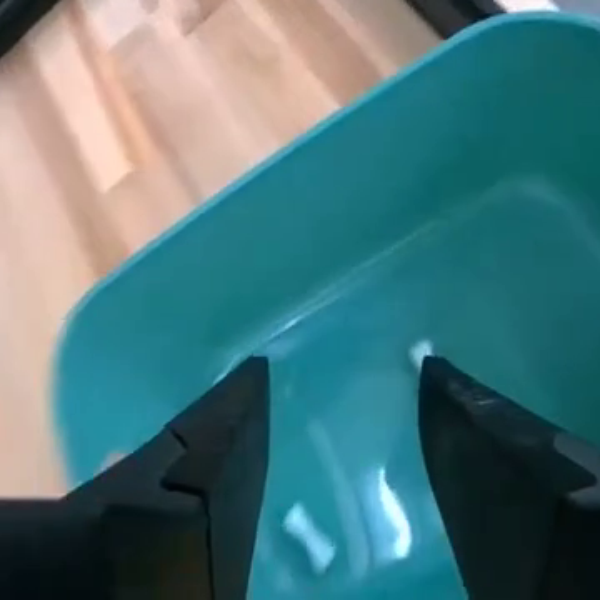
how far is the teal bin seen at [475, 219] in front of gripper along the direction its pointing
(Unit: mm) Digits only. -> 119
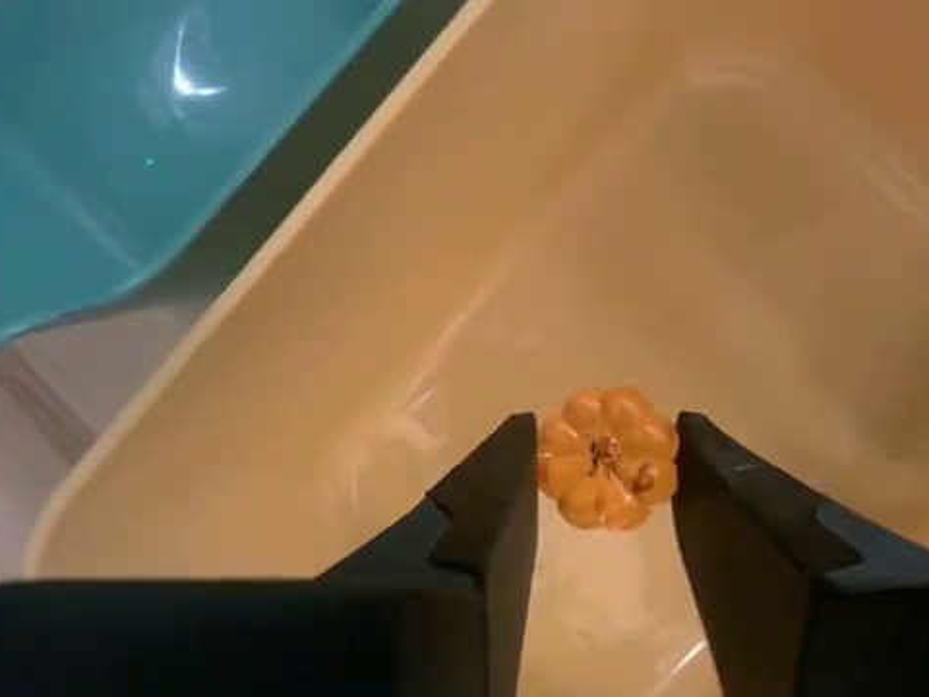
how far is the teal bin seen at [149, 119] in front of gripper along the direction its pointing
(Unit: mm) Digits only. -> 93
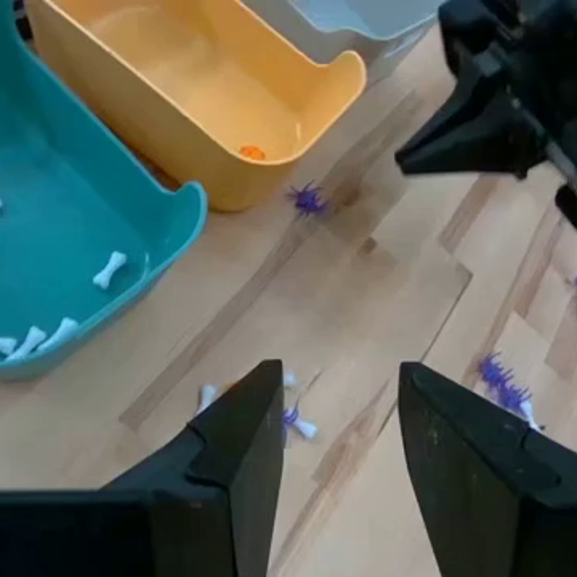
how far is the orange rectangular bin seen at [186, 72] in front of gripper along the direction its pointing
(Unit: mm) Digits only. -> 330
